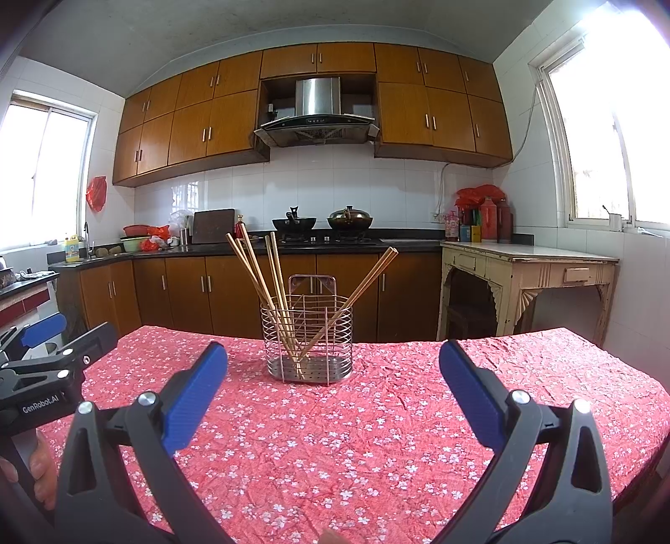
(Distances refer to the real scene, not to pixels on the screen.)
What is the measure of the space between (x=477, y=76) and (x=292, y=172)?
1.814 metres

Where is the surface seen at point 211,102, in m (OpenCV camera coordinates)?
(-0.971, -1.352, 1.534)

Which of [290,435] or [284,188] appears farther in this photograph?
[284,188]

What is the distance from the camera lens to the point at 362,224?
1.688 meters

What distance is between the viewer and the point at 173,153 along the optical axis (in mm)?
1617

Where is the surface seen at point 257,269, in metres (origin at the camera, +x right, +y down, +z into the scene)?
(-0.121, -0.006, 0.397)

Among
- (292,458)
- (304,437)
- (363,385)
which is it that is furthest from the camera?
(363,385)

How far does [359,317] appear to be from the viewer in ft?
5.137

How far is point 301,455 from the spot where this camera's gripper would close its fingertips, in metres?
0.202

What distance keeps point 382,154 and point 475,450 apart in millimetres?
1980

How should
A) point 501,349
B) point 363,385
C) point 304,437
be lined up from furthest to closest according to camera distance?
1. point 501,349
2. point 363,385
3. point 304,437

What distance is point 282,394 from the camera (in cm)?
35.7

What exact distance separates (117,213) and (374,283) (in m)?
2.487

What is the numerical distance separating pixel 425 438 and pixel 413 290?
1326 mm

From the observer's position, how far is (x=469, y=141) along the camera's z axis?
152.1cm

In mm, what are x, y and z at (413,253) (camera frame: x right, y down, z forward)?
(470, -115, 1481)

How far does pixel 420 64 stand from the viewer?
1418 millimetres

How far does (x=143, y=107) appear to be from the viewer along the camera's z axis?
5.025 feet

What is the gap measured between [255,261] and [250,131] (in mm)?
1621

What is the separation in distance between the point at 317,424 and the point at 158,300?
1.847 m

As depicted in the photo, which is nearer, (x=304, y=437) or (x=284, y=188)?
(x=304, y=437)

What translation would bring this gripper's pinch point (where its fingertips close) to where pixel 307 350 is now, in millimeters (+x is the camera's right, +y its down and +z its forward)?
(-44, 89, 276)

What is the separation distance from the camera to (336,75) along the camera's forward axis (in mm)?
1512

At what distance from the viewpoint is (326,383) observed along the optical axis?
389mm

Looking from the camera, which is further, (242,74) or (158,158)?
(158,158)

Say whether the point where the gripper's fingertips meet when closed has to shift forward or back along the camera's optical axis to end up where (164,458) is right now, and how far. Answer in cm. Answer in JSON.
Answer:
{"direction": "back", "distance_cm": 8.7}

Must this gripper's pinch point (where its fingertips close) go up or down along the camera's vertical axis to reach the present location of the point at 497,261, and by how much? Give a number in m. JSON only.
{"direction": "up", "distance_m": 0.079}
